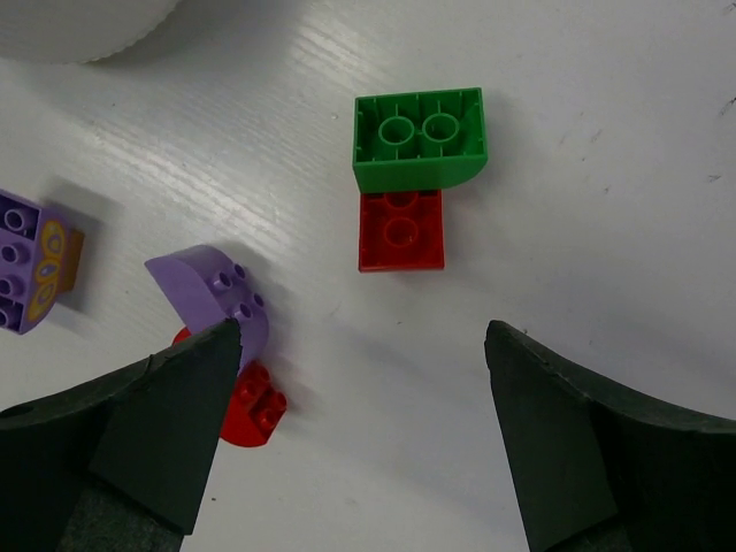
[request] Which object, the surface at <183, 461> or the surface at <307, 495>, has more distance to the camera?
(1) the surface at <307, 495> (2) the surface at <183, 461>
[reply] (1) the surface at <307, 495>
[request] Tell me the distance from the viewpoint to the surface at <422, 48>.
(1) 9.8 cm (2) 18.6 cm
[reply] (2) 18.6 cm
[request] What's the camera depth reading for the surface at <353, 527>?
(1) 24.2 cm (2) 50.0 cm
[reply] (1) 24.2 cm
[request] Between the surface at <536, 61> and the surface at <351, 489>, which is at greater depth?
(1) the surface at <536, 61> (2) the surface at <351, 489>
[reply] (2) the surface at <351, 489>
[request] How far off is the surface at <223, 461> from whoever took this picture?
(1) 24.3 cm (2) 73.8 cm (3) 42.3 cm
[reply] (1) 24.3 cm
